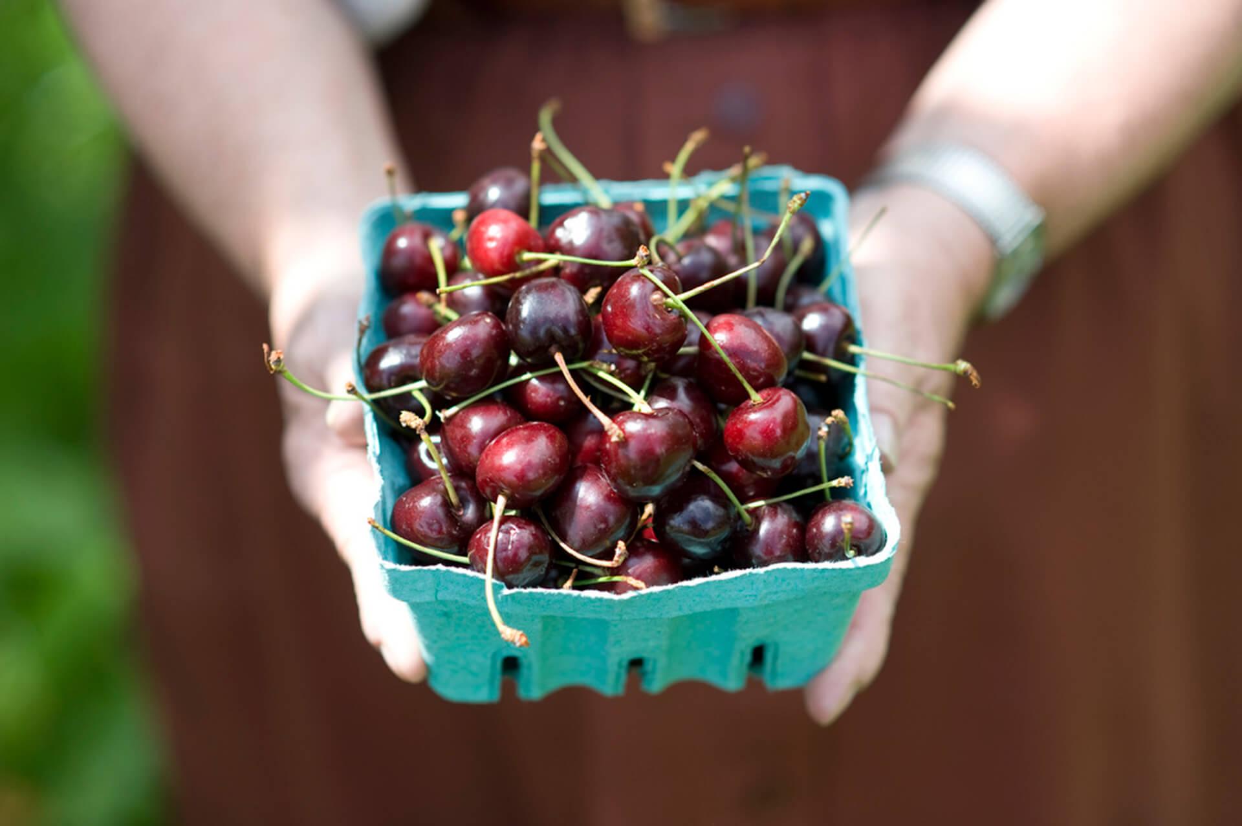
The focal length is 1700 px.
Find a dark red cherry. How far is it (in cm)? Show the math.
Pixel: (649, 452)
Opposite edges: (616, 488), (684, 414)
Size in pixels = sqrt((684 - 616)^2 + (488 - 414)^2) = 100 px
Actual size ≈ 2.1 cm
Depth = focal length * actual size / size in pixels = 1700 * 2.1 / 100 = 35.7 cm
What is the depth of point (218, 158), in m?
0.491
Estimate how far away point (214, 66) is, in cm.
49.1
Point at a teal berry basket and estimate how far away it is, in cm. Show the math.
Pixel: (653, 618)
Opposite edges: (616, 692), (665, 182)
Size in pixels = sqrt((665 - 616)^2 + (692 - 182)^2) = 512 px
Actual size ≈ 11.6 cm
Depth = focal length * actual size / size in pixels = 1700 * 11.6 / 512 = 38.5 cm
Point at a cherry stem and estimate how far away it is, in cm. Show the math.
Pixel: (869, 375)
Opposite edges: (803, 357), (957, 405)
Size in pixels = sqrt((957 - 803)^2 + (405 - 357)^2) = 161 px
Actual size ≈ 3.7 cm
Depth = focal length * actual size / size in pixels = 1700 * 3.7 / 161 = 39.1 cm
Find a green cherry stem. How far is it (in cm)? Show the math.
Pixel: (703, 332)
Opposite edges: (645, 267), (761, 403)
Size in pixels = sqrt((761 - 645)^2 + (403 - 267)^2) = 179 px
Actual size ≈ 3.7 cm
Depth = focal length * actual size / size in pixels = 1700 * 3.7 / 179 = 35.1 cm
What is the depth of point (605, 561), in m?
0.368
